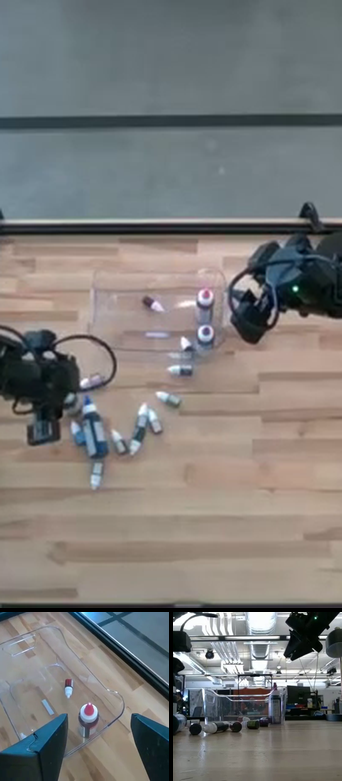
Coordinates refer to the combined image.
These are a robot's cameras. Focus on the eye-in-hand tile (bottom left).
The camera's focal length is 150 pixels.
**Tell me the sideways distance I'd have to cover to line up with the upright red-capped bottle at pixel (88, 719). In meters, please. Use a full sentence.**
To be in line with the upright red-capped bottle at pixel (88, 719), the fingertips should slide 0.012 m to the left.

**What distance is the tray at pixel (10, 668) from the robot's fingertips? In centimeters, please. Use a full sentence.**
From the fingertips, the distance to the tray at pixel (10, 668) comes to 37.5 cm.

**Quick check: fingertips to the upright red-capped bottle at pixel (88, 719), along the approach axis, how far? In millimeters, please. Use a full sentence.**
The forward offset of the upright red-capped bottle at pixel (88, 719) from the gripper's fingertips along the gripper's pointing direction is 109 mm.

